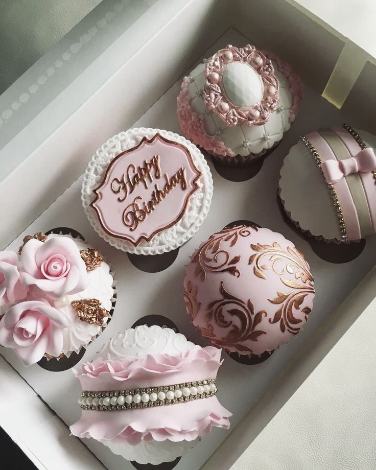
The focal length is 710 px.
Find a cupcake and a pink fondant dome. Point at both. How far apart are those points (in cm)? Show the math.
Cupcake: at (150, 395), depth: about 34.6 cm
Pink fondant dome: at (248, 289), depth: about 37.7 cm
Difference in the image plane: about 7.1 cm
Depth difference = 37.7 - 34.6 = 3.1 cm
Distance = sqrt(difference in the image plane^2 + depth difference^2) = sqrt(7.1^2 + 3.1^2) = 7.7 cm
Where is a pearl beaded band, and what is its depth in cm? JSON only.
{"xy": [147, 396], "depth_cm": 34.6}
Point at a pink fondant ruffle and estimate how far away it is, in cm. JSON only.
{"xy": [155, 422], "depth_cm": 34.3}
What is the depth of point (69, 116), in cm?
37.7
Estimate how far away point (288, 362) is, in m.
0.42
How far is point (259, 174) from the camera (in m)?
0.45
